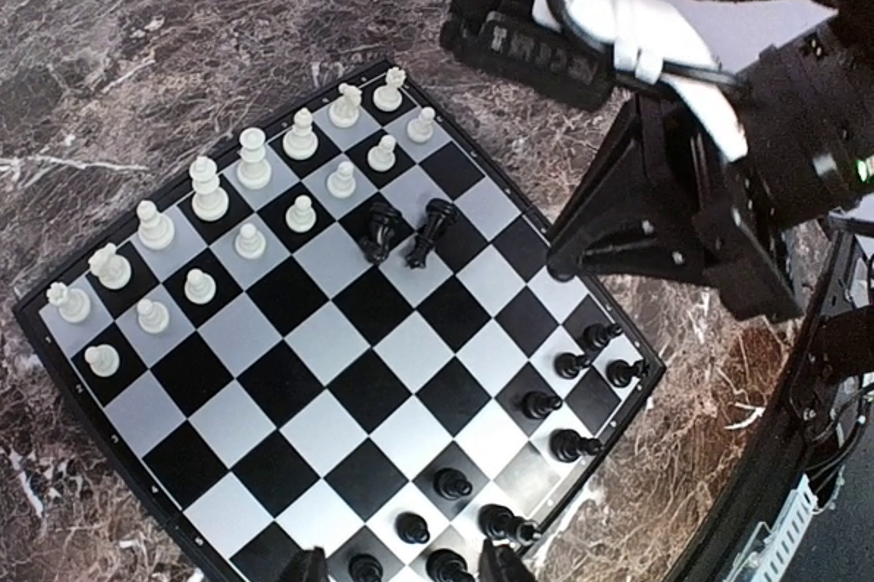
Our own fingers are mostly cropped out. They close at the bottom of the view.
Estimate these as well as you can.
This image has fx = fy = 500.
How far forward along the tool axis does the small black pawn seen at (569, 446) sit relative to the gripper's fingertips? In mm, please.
approx. 141 millimetres
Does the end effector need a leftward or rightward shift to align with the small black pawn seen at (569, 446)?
right
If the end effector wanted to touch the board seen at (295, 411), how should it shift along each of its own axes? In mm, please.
left 50 millimetres / down 59 millimetres / forward 135 millimetres
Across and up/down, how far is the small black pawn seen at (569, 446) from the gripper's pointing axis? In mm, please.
right 94 millimetres / down 89 millimetres
